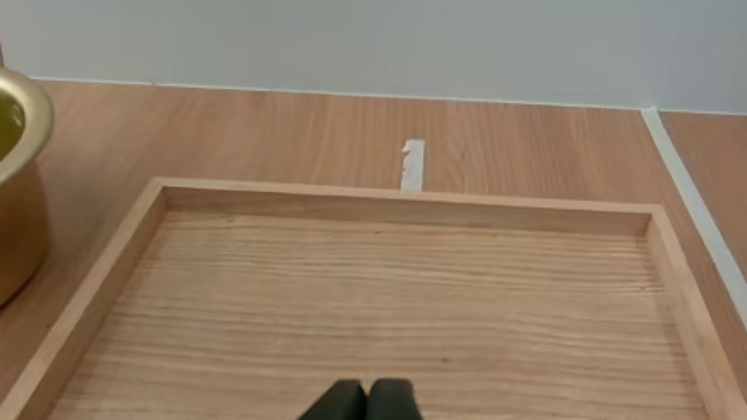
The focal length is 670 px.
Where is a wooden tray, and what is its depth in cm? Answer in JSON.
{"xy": [547, 324], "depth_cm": 28.9}
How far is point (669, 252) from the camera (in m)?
0.310
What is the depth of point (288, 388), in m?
0.255
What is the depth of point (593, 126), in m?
0.451
